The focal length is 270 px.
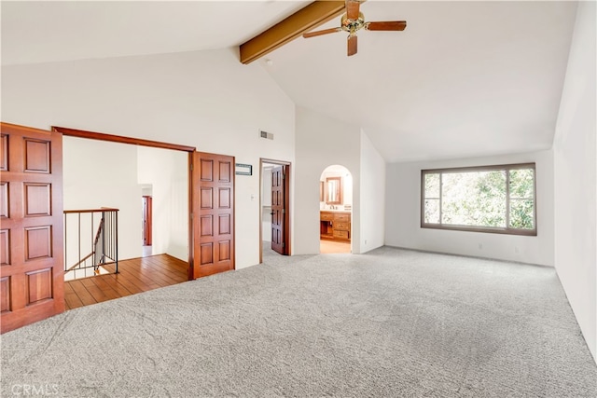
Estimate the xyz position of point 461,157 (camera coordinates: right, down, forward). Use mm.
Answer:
(3784, -976, 6254)

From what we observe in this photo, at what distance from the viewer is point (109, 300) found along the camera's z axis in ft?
11.2

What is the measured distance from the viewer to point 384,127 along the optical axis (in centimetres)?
591

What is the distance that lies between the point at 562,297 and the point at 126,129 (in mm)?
6210

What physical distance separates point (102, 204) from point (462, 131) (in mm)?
7656

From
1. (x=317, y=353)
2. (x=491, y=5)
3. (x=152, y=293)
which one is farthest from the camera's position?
(x=152, y=293)

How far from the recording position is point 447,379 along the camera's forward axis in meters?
1.98

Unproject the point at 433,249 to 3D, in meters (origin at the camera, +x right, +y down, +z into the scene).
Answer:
(3.33, 1.24, 6.64)

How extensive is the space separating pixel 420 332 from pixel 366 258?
320 centimetres

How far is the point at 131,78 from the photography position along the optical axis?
355 cm

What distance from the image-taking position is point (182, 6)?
2719 millimetres

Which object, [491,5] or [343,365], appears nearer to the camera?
[343,365]

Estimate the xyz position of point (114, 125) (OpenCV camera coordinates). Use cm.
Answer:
(-233, -93, 340)

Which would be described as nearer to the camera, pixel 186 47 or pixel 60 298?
pixel 60 298

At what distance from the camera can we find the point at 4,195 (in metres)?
2.59

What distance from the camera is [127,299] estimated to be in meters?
3.46

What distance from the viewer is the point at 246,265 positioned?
5109 mm

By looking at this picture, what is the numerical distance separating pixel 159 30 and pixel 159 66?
866mm

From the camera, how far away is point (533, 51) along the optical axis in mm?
3283

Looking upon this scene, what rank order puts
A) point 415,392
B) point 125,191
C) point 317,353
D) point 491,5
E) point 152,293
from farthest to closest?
point 125,191
point 152,293
point 491,5
point 317,353
point 415,392

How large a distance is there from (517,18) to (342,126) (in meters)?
3.61

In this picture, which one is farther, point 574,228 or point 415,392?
point 574,228

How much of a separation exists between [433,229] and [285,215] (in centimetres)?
368
